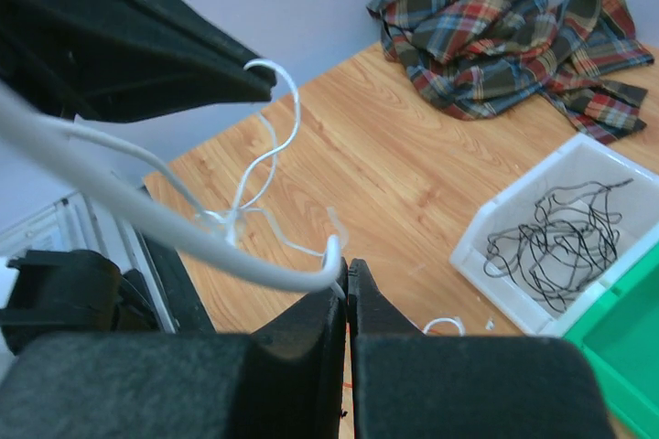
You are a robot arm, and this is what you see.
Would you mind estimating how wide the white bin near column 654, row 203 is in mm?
approx. 120 mm

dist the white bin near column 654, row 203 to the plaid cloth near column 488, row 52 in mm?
approx. 313 mm

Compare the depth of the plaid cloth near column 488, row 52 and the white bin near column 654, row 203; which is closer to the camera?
the white bin

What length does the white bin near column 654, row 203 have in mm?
approx. 184 mm

